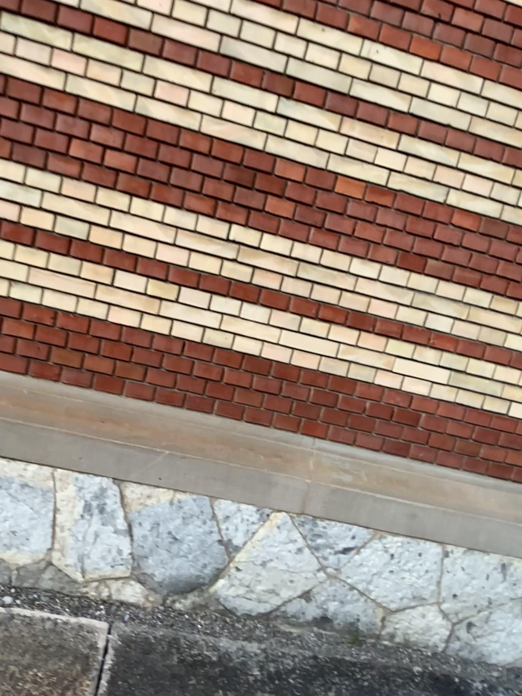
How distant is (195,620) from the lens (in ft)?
7.73

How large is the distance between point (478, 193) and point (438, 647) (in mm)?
1998

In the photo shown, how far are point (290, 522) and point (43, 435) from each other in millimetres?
1062

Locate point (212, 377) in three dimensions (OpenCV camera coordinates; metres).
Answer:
(-0.20, 0.15, 2.36)

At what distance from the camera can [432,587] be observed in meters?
2.54

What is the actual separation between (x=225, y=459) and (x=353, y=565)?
74 cm

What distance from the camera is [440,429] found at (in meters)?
2.50

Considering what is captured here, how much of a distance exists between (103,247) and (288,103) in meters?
0.89

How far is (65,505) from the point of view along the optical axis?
7.48ft

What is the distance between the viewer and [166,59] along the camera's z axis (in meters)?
2.10

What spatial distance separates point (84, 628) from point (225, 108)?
2028mm

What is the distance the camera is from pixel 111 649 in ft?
6.88

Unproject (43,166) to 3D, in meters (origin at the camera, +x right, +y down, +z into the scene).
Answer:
(-0.80, -0.65, 2.13)

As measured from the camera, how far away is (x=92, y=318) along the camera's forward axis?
2.26 m

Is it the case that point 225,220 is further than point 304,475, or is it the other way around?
point 304,475

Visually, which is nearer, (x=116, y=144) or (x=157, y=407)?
(x=116, y=144)

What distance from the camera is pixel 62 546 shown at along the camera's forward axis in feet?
7.59

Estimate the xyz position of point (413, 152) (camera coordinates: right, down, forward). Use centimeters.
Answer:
(60, -74, 225)

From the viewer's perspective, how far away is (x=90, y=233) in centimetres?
219

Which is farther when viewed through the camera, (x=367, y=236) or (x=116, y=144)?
(x=367, y=236)

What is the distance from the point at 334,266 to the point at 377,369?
48 centimetres
